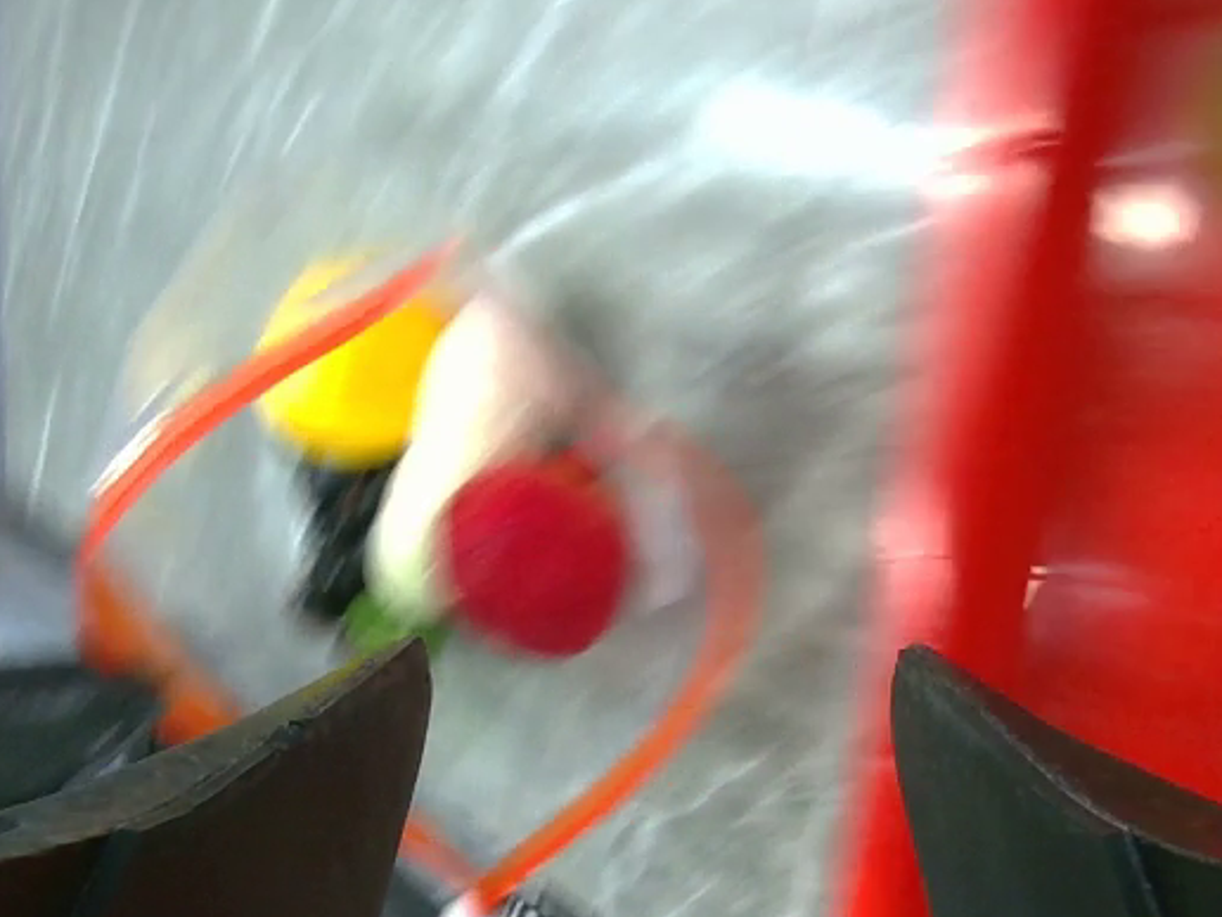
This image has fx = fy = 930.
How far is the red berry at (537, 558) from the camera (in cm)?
30.8
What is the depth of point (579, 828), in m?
0.405
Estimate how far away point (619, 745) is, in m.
0.384
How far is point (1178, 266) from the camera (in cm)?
24.6
